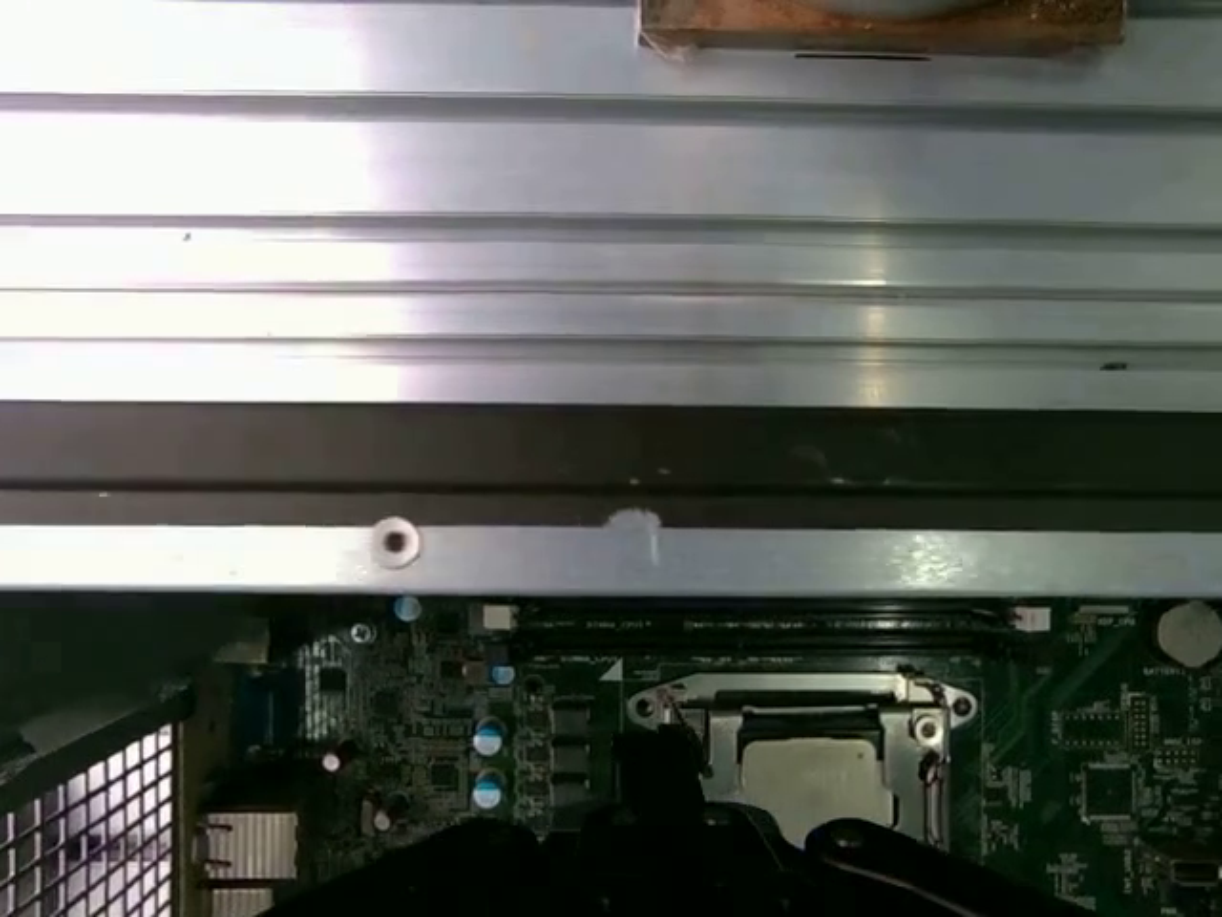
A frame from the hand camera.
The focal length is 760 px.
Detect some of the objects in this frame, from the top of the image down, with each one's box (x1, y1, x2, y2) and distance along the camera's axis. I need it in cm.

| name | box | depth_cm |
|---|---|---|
| green computer motherboard | [292, 600, 1222, 917] | 22.3 |
| metal CPU socket bracket | [626, 672, 978, 846] | 21.3 |

